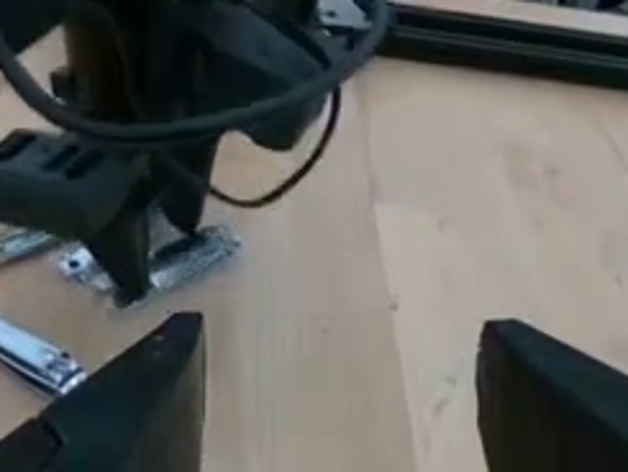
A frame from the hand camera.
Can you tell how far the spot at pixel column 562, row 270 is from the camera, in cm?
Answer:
The camera is 46.4 cm from the spot at pixel column 562, row 270.
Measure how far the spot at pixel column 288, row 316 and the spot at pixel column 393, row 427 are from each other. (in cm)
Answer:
Close to 7.4 cm.
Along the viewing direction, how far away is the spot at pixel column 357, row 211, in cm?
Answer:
Around 47.5 cm.
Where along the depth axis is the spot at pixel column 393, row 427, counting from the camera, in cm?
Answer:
Depth: 35.0 cm.
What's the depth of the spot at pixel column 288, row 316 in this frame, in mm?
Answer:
Somewhere near 392 mm.
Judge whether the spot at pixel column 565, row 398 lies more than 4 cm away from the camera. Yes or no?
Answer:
Yes.
